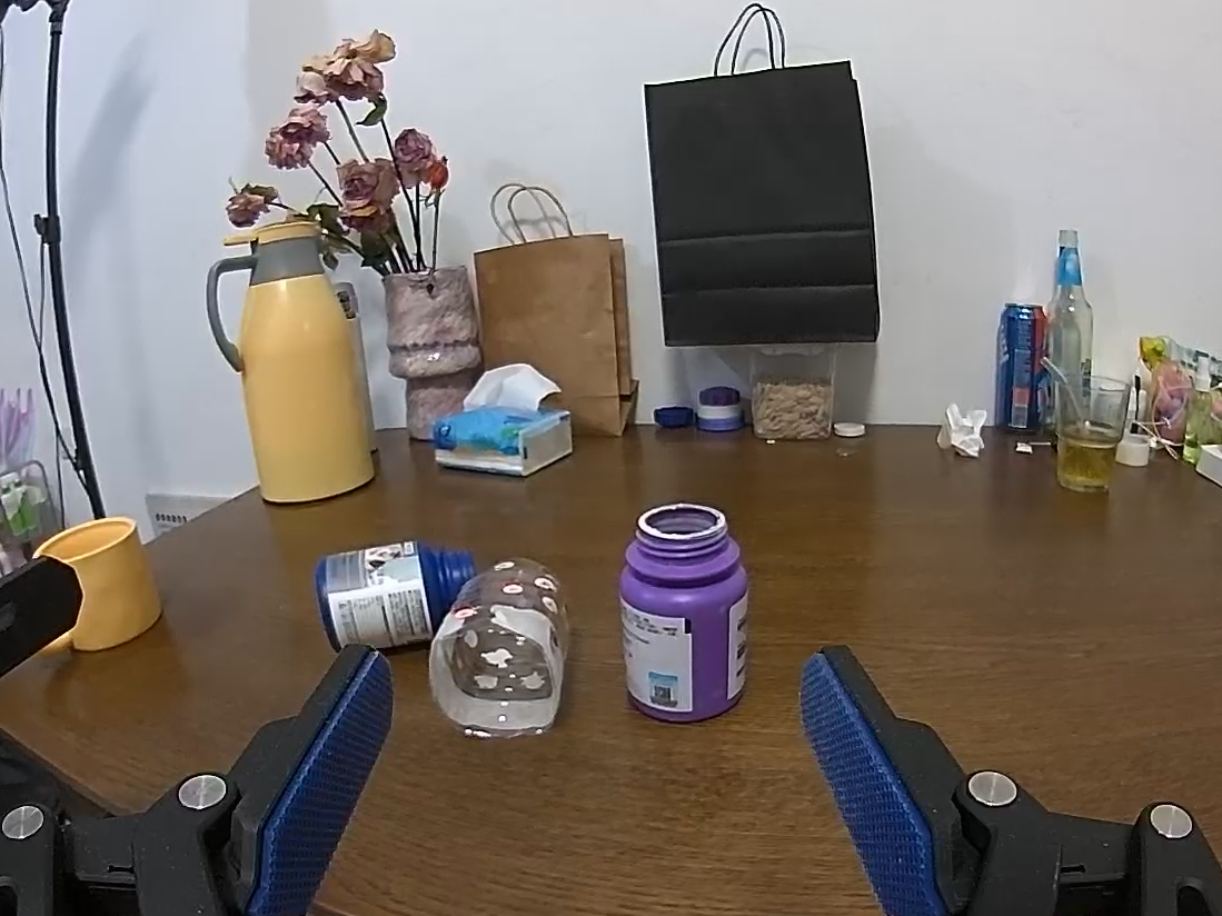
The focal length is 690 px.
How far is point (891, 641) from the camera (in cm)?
36.9
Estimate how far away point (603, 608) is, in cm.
44.5
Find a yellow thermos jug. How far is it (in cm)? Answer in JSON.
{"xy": [295, 349], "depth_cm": 66.5}
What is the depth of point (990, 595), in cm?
40.1
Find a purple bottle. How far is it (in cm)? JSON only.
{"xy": [684, 585], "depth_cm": 30.4}
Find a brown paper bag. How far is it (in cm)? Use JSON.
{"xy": [548, 294], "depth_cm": 87.6}
